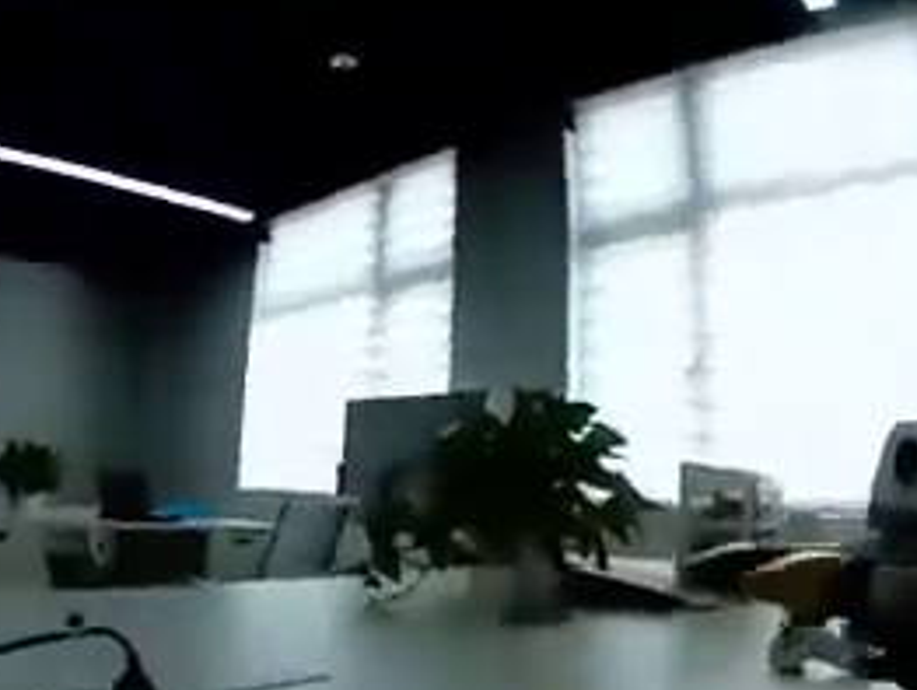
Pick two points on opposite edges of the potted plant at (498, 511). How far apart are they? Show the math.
True span: about 28.5 cm
Opposite edges: (432, 451), (559, 566)
Span in the image = sqrt((559 - 432)^2 + (566 - 451)^2) = 171 px
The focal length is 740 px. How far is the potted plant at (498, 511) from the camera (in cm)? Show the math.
Distance = focal length * true span / span in the image = 740 * 28.5 / 171 = 123.3 cm
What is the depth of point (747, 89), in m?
2.602
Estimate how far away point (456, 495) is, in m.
1.182
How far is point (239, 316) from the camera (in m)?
5.144
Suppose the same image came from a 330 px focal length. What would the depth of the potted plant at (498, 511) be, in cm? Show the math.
Distance = focal length * true span / span in the image = 330 * 28.5 / 171 = 55.0 cm
